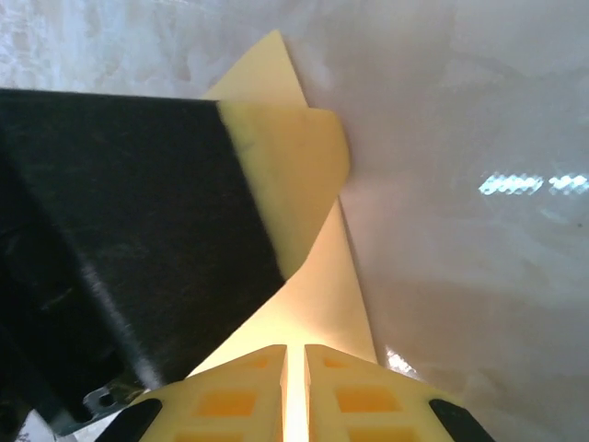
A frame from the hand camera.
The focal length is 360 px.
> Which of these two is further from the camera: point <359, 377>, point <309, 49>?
Point <309, 49>.
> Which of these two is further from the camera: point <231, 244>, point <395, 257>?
Point <395, 257>.
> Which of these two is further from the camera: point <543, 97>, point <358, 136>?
Point <358, 136>.
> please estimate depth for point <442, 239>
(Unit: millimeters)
About 80 millimetres.
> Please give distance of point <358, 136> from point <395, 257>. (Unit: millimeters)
About 31 millimetres.
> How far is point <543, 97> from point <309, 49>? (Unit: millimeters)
About 58 millimetres.
